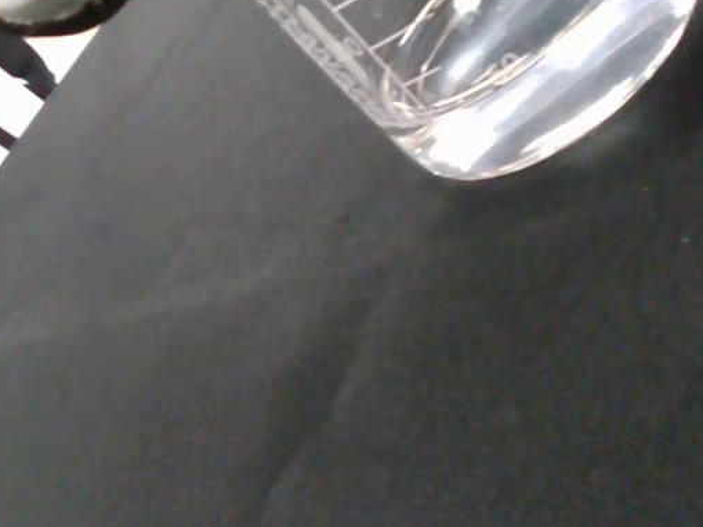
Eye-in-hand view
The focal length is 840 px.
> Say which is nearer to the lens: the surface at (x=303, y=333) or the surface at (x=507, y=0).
surface at (x=507, y=0)
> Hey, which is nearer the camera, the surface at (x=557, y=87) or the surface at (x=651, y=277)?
surface at (x=651, y=277)
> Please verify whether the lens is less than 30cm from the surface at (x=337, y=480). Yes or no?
yes
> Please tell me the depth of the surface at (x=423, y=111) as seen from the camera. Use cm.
15.6
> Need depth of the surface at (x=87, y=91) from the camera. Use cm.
52.3
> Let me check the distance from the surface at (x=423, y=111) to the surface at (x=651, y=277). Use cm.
5.4
